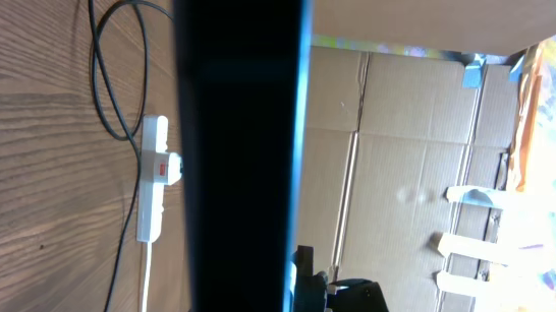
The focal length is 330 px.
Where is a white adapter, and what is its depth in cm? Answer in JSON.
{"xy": [161, 162], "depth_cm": 50.4}
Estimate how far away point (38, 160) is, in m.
0.275
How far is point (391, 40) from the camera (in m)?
0.796
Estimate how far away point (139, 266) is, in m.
0.559
